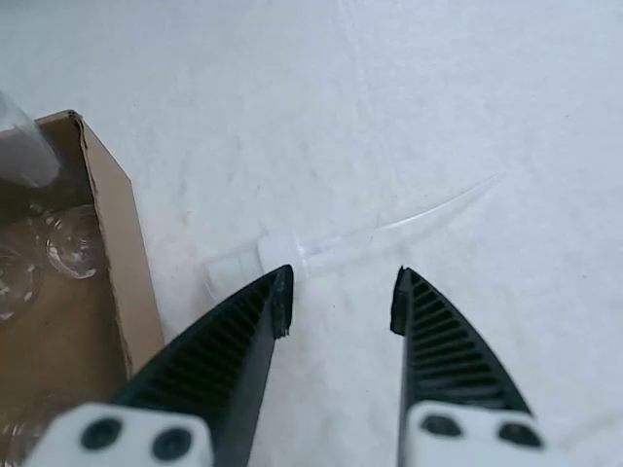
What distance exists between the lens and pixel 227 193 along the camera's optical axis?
0.224 m

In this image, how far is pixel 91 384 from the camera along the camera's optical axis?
0.181m

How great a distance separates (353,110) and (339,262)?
0.094 metres

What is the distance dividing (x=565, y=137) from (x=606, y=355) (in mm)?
114

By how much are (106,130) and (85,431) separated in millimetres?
214

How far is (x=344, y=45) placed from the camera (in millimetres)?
272

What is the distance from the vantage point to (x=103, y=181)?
0.581ft

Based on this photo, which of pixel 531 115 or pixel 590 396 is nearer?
pixel 590 396

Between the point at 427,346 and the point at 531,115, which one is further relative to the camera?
the point at 531,115

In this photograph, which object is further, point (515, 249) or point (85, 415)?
point (515, 249)

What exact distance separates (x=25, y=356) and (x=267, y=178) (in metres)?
0.134

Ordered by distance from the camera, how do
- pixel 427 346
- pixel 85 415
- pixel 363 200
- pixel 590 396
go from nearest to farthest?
pixel 85 415 → pixel 427 346 → pixel 590 396 → pixel 363 200

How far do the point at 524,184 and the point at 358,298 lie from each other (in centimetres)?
10.4

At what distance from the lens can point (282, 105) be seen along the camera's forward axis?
25.1 centimetres

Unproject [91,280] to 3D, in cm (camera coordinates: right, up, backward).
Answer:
(-10.5, -2.1, -20.2)

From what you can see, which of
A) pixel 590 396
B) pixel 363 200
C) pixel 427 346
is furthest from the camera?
pixel 363 200

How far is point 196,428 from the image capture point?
73 millimetres

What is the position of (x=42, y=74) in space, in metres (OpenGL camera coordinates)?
(-0.173, 0.099, -0.271)

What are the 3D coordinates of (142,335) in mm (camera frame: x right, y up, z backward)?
(-65, -37, -159)

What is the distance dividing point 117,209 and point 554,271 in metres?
0.193

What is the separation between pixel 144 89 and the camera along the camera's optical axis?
10.27 inches

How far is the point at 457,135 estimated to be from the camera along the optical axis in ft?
0.776

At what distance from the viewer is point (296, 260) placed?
0.201 m
